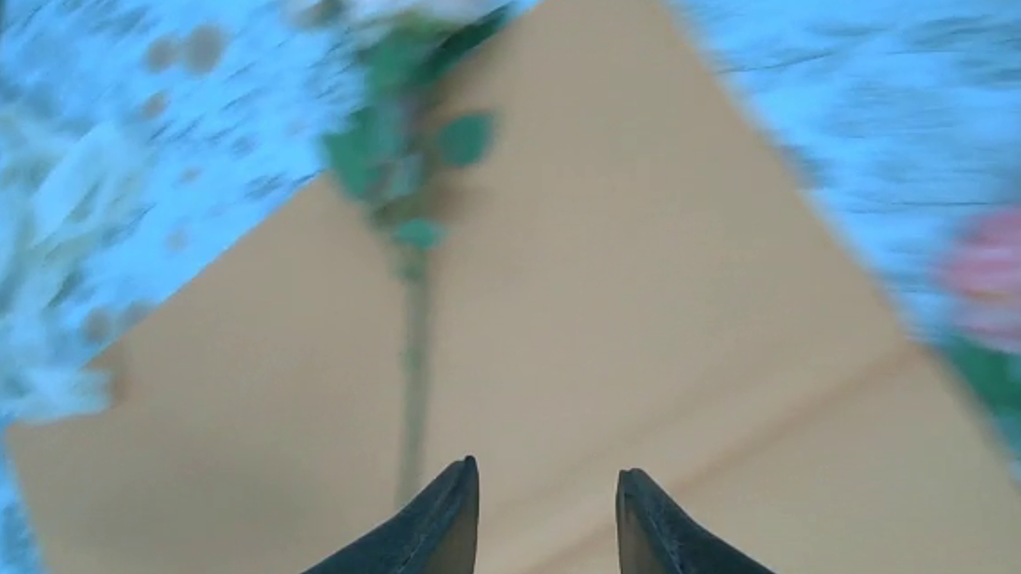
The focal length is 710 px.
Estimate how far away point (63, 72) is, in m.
0.541
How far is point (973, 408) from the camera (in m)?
0.320
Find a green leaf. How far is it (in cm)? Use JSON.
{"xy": [465, 140], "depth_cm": 41.7}
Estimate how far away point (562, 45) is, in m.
0.403
